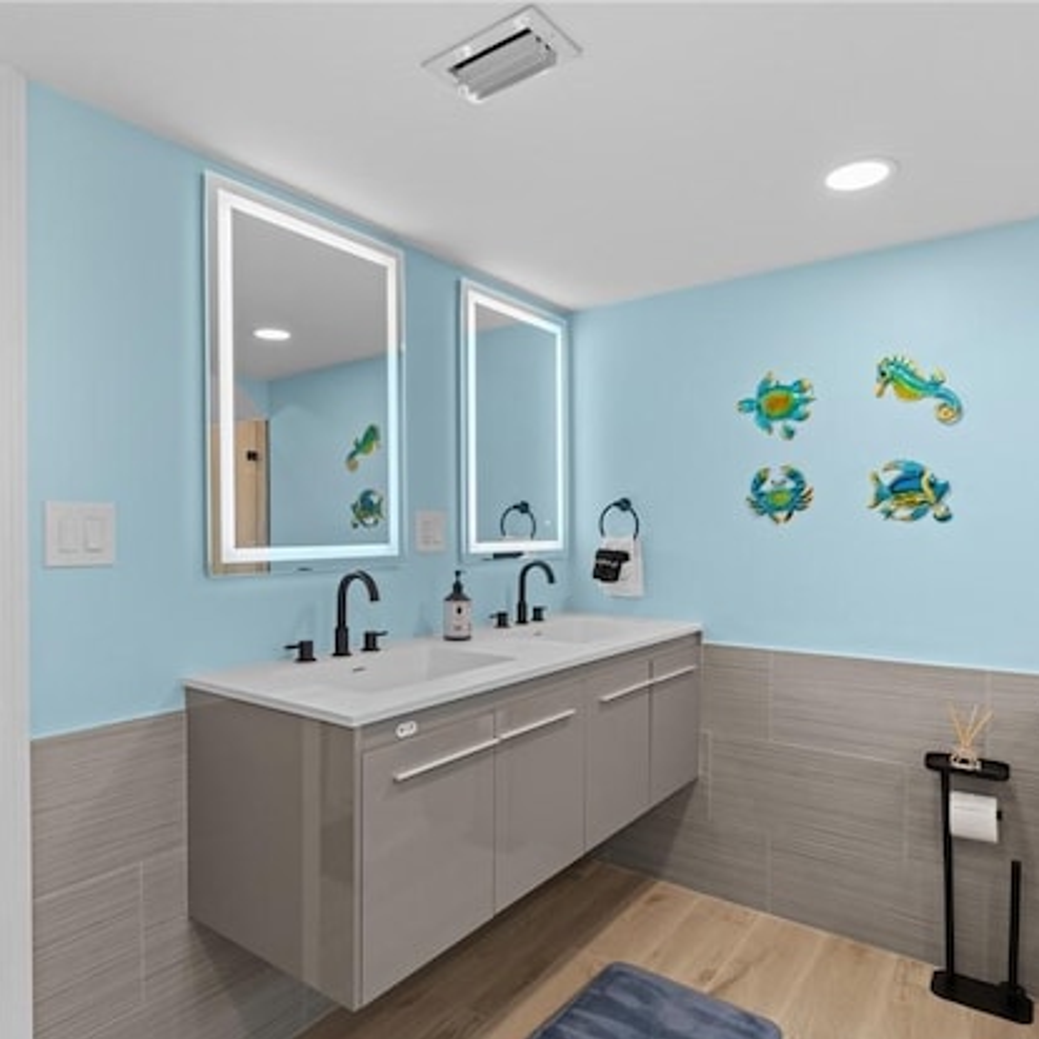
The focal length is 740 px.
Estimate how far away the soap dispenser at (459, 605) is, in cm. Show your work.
Endpoints: (457, 570), (457, 641)
Actual size ≈ 23.0 cm
Size in the image = 641 - 570 = 71 px
Distance from the camera = focal length · actual size / size in the image = 740 · 23.0 / 71 = 239.7 cm
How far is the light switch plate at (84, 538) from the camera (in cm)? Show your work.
Endpoints: (44, 534), (115, 534)
Actual size ≈ 15.2 cm
Size in the image = 115 - 44 = 71 px
Distance from the camera = focal length · actual size / size in the image = 740 · 15.2 / 71 = 158.4 cm
